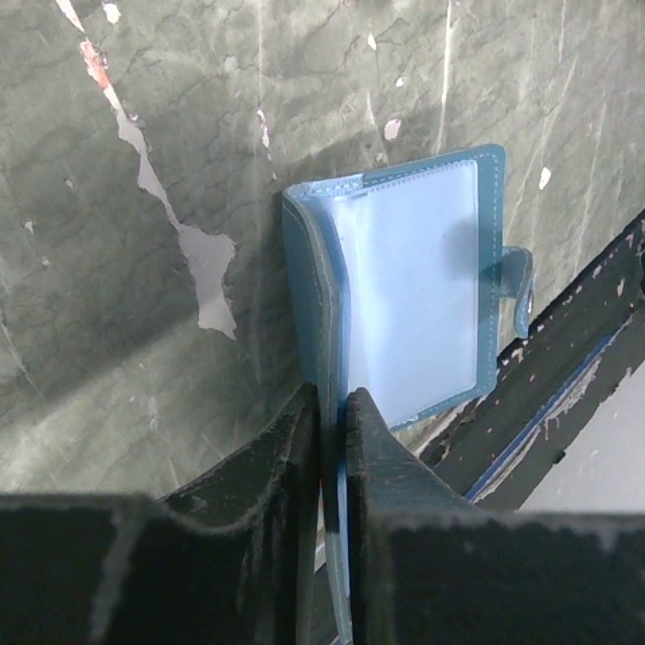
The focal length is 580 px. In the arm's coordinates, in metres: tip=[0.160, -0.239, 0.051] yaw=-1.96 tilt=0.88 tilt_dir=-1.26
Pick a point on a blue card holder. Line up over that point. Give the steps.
Blue card holder: at (402, 268)
Going straight down, the gripper lands at: (236, 340)
Offset right in the picture ≈ 0.054 m
Offset up in the picture ≈ 0.018 m
Picture right, in the arm's axes = (cos(yaw), sin(yaw)) = (cos(-1.96), sin(-1.96)) = (-0.379, -0.925)
Picture up, in the arm's axes = (-sin(yaw), cos(yaw)) = (0.925, -0.379)
Move = offset right × picture right + offset up × picture up = 0.054 × (-0.379, -0.925) + 0.018 × (0.925, -0.379) = (-0.004, -0.057) m
New position = tip + move = (0.160, -0.239) + (-0.004, -0.057) = (0.156, -0.296) m
Length of the move = √((-0.004)² + (-0.057)²) = 0.057 m
Lined up before moving (within 0.02 m)? 0.057 ≥ 0.02, so no
